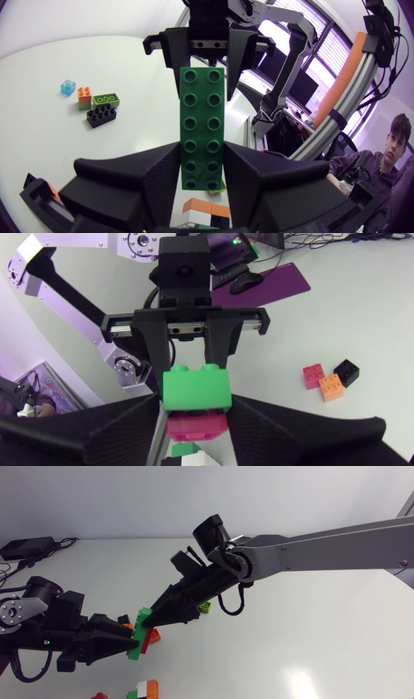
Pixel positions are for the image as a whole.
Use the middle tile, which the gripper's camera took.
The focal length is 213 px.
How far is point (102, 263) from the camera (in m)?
1.534
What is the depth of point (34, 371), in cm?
115.1
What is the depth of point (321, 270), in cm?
54.2
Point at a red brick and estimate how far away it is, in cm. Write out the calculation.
Pixel: (197, 427)
Opposite edges: (165, 427), (227, 425)
Apparent size = √((227 - 165)² + (427 - 425)²) = 62 px
Real size ≈ 3.1 cm
Depth = focal length × real size / apparent size = 213 × 3.1 / 62 = 10.7 cm
